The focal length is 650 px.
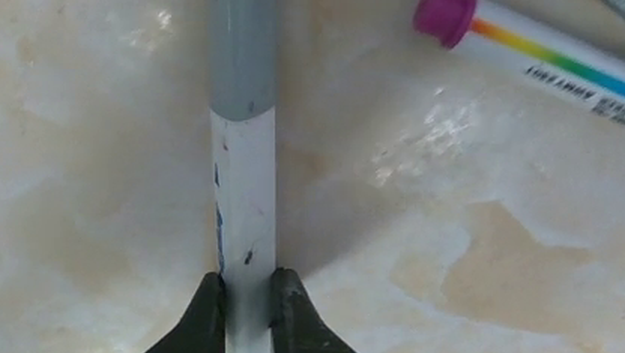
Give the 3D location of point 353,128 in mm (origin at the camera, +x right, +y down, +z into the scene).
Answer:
(8, -10, 135)

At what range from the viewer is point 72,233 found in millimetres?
143

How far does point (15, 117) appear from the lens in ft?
0.428

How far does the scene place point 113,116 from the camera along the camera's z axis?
0.431 ft

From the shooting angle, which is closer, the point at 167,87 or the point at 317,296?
the point at 167,87

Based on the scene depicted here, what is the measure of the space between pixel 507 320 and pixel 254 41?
9.2 centimetres

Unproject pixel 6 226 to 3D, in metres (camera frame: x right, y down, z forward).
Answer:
(-0.070, 0.011, 0.141)

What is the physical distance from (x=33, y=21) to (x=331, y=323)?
9.5 centimetres

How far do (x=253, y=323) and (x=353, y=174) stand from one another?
40 millimetres

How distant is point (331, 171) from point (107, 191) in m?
0.049

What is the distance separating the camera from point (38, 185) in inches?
5.41

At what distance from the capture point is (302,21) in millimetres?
125

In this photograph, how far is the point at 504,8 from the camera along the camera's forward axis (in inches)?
4.71

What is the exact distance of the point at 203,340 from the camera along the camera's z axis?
99mm

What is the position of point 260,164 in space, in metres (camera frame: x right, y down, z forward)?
(-0.011, -0.002, 0.128)

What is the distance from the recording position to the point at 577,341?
0.534 feet

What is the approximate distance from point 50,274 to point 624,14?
13.1 centimetres

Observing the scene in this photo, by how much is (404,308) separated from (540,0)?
74 mm

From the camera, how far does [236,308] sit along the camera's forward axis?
141mm
